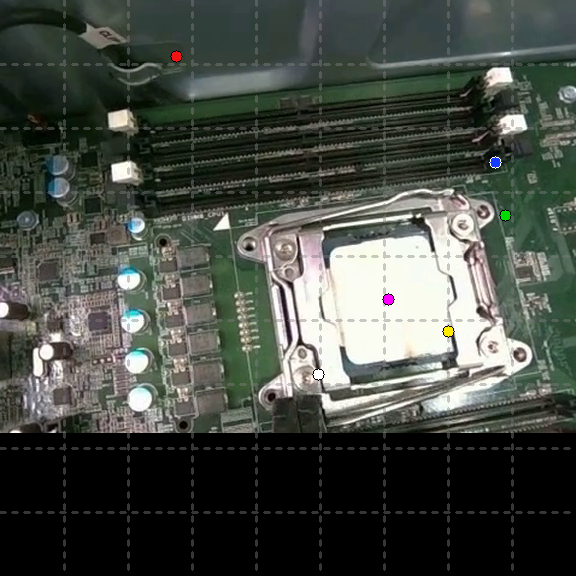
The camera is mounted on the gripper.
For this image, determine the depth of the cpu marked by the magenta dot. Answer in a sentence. The cpu marked by the magenta dot is at a depth of 176 millimetres.
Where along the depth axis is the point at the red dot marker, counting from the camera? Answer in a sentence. The depth of the point at the red dot marker is 175 millimetres.
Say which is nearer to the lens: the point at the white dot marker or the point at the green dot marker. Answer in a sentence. Of the point at the white dot marker and the point at the green dot marker, nearest the camera position is the point at the white dot marker.
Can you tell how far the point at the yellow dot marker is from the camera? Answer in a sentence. In camera coordinates, the point at the yellow dot marker has a depth of 176 millimetres.
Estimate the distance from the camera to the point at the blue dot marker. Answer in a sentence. Seen from the camera, the point at the blue dot marker lies at a depth of 191 millimetres.
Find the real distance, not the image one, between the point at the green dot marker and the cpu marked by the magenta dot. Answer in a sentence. Taking depth into account, the point at the green dot marker and the cpu marked by the magenta dot are 64 millimetres apart.
